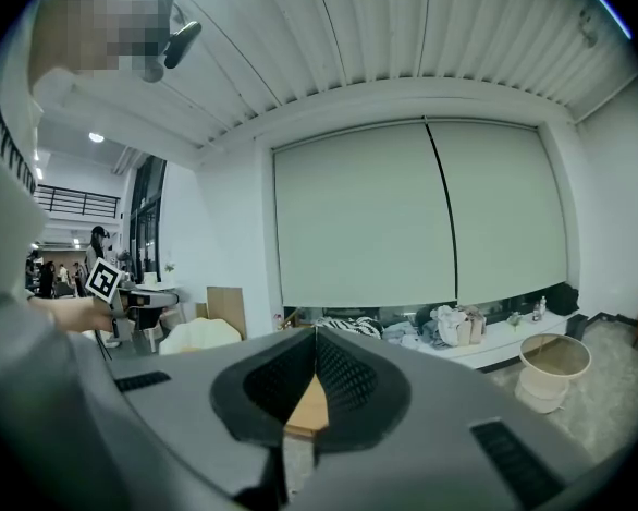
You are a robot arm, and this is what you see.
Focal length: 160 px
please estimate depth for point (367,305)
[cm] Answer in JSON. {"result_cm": 152.7}
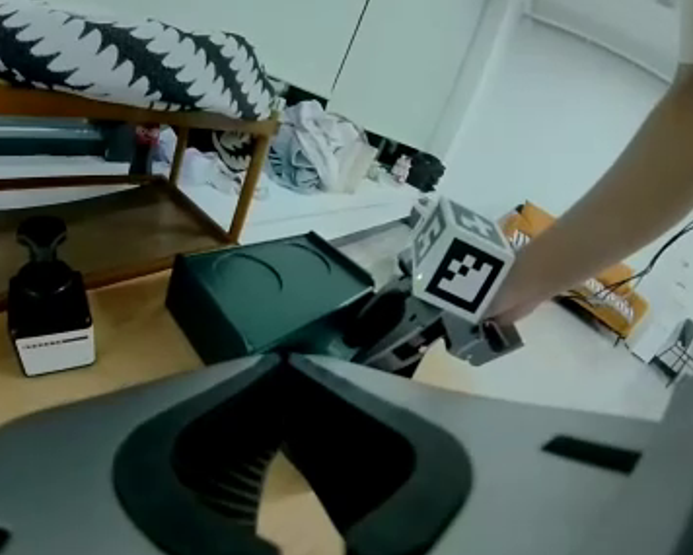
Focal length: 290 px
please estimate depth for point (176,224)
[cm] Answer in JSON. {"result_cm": 46.7}
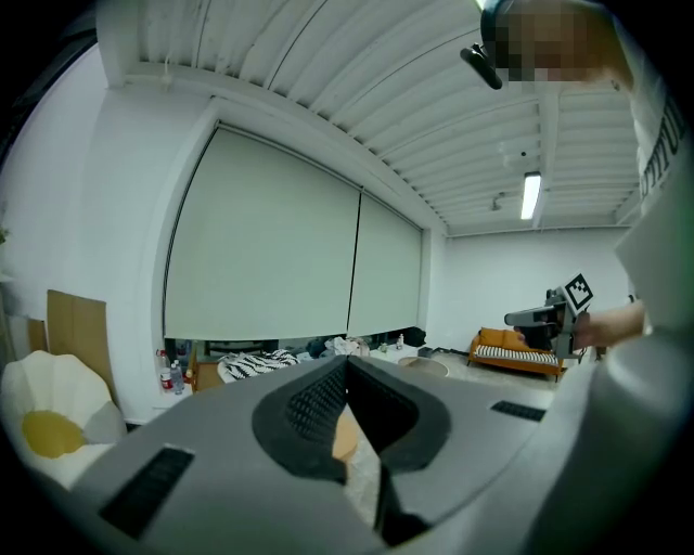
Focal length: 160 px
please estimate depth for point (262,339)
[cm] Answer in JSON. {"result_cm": 129.1}
